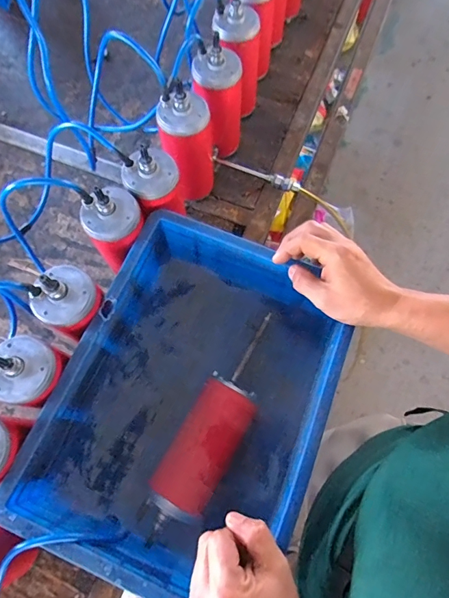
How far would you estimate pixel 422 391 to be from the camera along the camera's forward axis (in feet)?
4.291

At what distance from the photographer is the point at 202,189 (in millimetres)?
686

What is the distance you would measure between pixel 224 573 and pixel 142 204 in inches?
16.29

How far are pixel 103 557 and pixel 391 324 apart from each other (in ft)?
1.250

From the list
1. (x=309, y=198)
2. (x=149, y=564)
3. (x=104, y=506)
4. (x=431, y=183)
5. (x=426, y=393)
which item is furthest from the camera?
(x=431, y=183)

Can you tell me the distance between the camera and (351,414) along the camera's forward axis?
128.3 centimetres

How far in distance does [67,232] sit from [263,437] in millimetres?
464

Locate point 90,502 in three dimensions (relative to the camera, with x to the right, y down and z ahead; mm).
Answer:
(-168, 256, 494)

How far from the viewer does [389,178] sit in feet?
5.243

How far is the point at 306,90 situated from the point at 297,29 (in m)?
0.171

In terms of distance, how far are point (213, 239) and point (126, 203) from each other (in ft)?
0.387

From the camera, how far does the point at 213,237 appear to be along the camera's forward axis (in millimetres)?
515

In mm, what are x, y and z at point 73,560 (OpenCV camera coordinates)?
(-150, 259, 390)

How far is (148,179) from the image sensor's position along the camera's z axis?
20.00 inches

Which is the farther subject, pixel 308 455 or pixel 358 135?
pixel 358 135

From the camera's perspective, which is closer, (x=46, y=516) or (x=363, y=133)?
(x=46, y=516)

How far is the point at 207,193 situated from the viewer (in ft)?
2.277

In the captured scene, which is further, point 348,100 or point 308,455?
point 348,100

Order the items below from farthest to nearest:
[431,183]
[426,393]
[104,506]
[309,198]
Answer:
[431,183]
[426,393]
[309,198]
[104,506]

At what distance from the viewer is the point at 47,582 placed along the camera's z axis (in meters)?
0.503

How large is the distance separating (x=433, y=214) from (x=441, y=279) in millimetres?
269

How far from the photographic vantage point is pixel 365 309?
42.4cm

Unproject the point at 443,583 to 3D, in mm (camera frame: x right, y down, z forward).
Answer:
(137, 178, 247)
